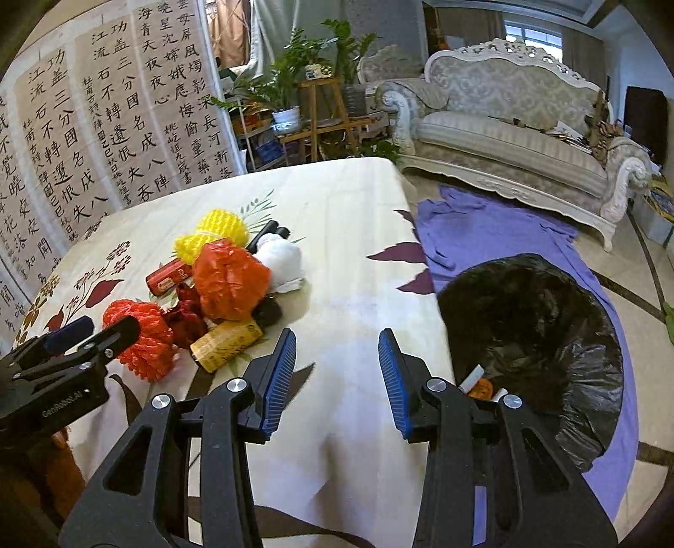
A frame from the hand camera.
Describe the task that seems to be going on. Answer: A robot seems to be clearing rubbish from the table into the bin.
Say which is more distant from the camera: the point at 492,162 or the black-lined trash bin at 535,329. Answer: the point at 492,162
So how far away from us is the purple cloth at 484,227 in this picture? No need to be exact. Answer: 119 cm
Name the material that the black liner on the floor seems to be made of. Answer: thin plastic
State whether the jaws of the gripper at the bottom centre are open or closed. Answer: open
If I drew a straight line from the purple cloth at 484,227 to the black-lined trash bin at 535,329, how long would it be? No need to be exact. Answer: 108 cm
